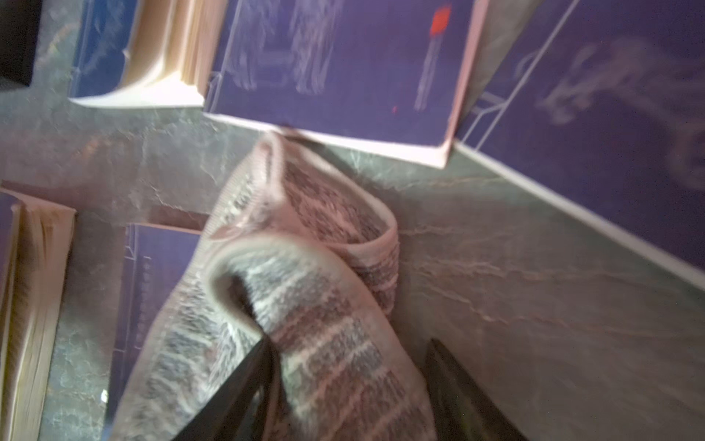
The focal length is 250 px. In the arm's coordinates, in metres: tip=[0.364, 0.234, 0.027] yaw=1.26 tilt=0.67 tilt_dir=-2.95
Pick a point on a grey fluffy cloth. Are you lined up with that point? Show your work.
Grey fluffy cloth: pixel (290, 274)
Where the gripper would land, going straight down: (349, 359)
Gap right in the picture ≈ -0.017 m
Gap up in the picture ≈ 0.030 m
Picture right, in the arm's axes = (cos(yaw), sin(yaw)) = (cos(1.26), sin(1.26)) = (0.306, 0.952)
Picture up, in the arm's axes = (-sin(yaw), cos(yaw)) = (-0.952, 0.306)
Move = gap right × picture right + gap up × picture up = -0.017 × (0.306, 0.952) + 0.030 × (-0.952, 0.306) = (-0.034, -0.007) m
Goal = tip + move = (0.364, 0.234) + (-0.034, -0.007) = (0.330, 0.227) m
Length of the move = √((-0.034)² + (-0.007)²) = 0.035 m
Lined up (within 0.02 m)? 0.035 ≥ 0.02, so no
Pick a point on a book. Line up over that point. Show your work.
Book: pixel (584, 121)
Where the gripper would land, going straight down: (349, 359)
Gap right in the picture ≈ 0.080 m
Gap up in the picture ≈ 0.078 m
Picture right, in the arm's axes = (cos(yaw), sin(yaw)) = (cos(1.26), sin(1.26)) = (0.306, 0.952)
Picture up, in the arm's axes = (-sin(yaw), cos(yaw)) = (-0.952, 0.306)
Move = gap right × picture right + gap up × picture up = 0.080 × (0.306, 0.952) + 0.078 × (-0.952, 0.306) = (-0.050, 0.100) m
Goal = tip + move = (0.364, 0.234) + (-0.050, 0.100) = (0.314, 0.334) m
Length of the move = √((-0.050)² + 0.100²) = 0.112 m
Lined up already (within 0.02 m)? 0.112 ≥ 0.02, so no
